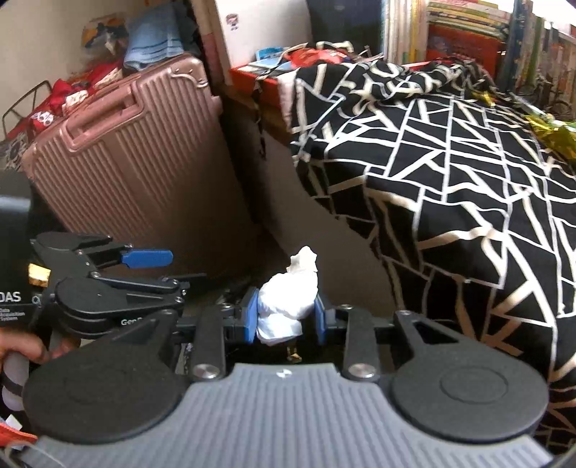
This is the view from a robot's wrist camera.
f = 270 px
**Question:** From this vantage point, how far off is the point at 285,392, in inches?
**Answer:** ~2.0 in.

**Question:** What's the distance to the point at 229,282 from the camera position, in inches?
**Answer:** ~37.1 in.

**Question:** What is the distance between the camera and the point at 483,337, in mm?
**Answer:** ~191 mm.

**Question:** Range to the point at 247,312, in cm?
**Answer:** ~9.9 cm.

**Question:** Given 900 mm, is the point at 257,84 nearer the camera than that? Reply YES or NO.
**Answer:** YES.

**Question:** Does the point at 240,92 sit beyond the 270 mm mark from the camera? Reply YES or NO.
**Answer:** YES.

